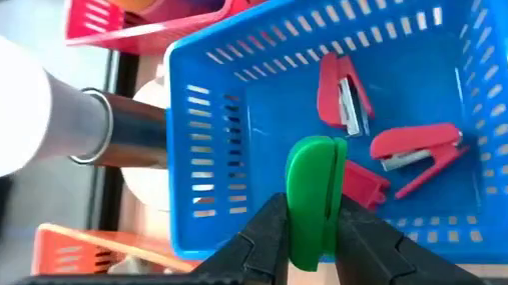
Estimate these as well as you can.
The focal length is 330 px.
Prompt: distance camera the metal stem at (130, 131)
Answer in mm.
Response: About 168 millimeters

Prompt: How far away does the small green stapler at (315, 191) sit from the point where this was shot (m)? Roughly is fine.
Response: About 0.09 meters

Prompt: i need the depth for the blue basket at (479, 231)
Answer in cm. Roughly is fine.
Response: About 12 centimeters

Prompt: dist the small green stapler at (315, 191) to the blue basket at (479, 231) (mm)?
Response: About 71 millimeters

